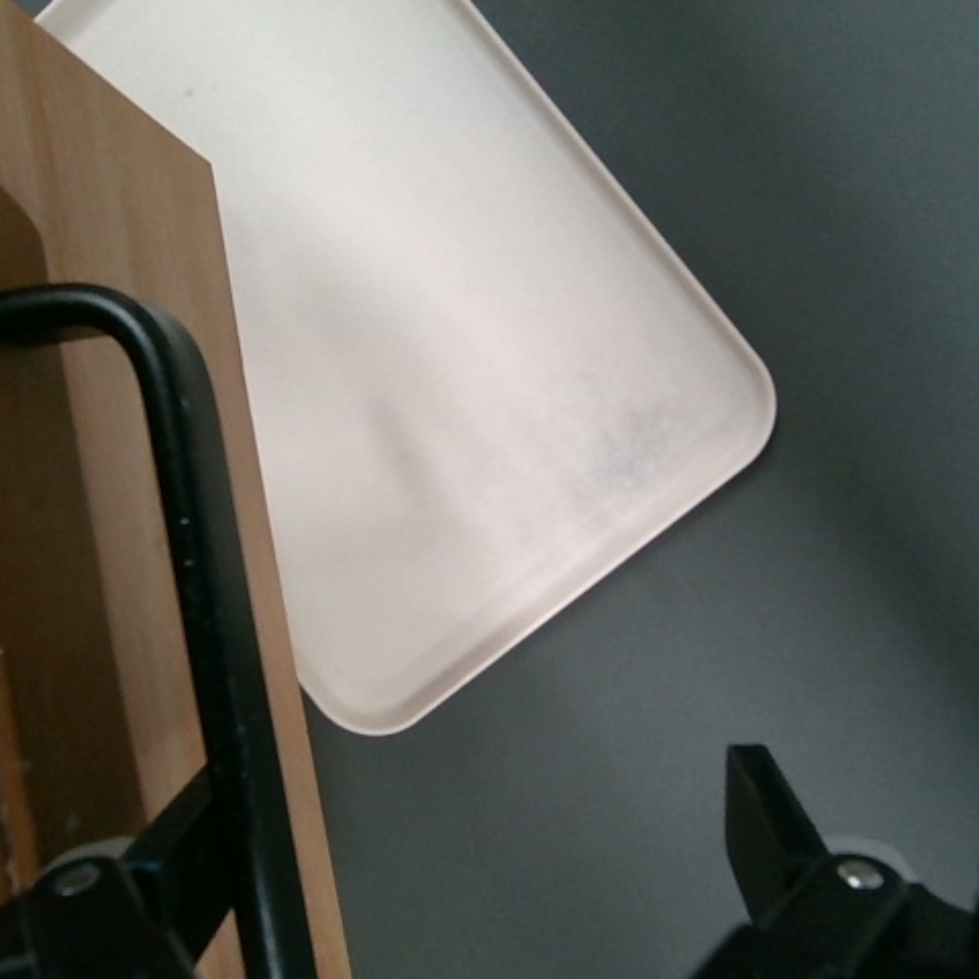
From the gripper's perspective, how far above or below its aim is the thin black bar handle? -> 8.5 centimetres up
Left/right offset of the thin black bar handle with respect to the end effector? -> 6.8 centimetres left
